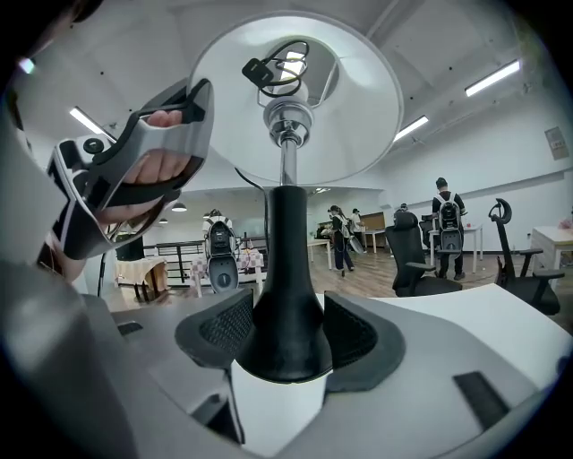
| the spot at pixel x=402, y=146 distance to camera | 115 in |
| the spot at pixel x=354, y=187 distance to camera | 150 in |
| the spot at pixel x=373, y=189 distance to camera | 164 in |
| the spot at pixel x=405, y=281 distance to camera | 37 in |
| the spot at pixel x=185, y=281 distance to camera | 105 in |
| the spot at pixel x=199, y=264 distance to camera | 69 in |
